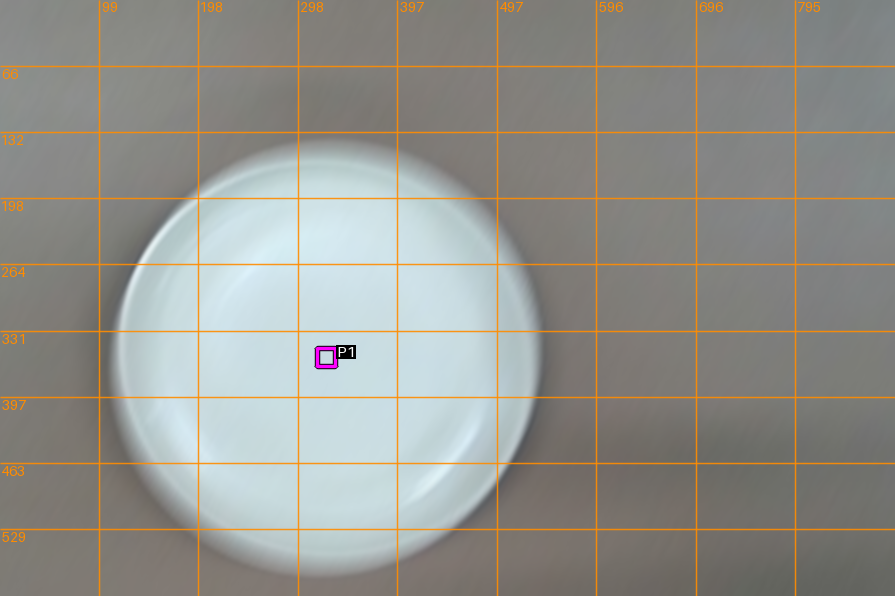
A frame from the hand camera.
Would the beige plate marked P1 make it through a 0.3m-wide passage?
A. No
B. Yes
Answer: B
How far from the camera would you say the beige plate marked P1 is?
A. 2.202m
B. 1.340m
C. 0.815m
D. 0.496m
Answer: D
